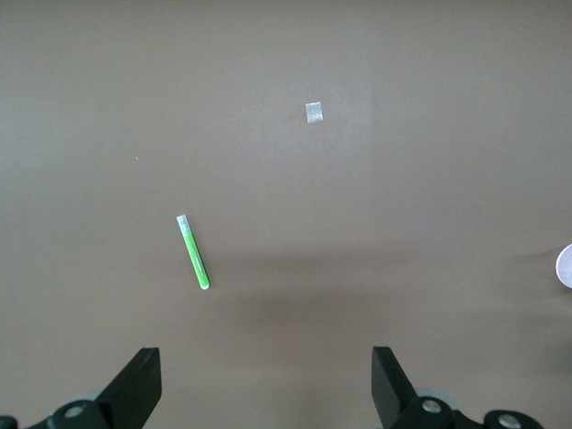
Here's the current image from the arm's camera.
Of the two, the surface at <273, 65> and the surface at <147, 408>, the one nearest the camera is the surface at <147, 408>.
Seen from the camera, the surface at <310, 137> lies at a depth of 0.568 metres.
From where the picture was taken, the surface at <69, 72> is about 0.576 metres away.
The surface at <62, 60> appears at a camera distance of 0.573 metres.
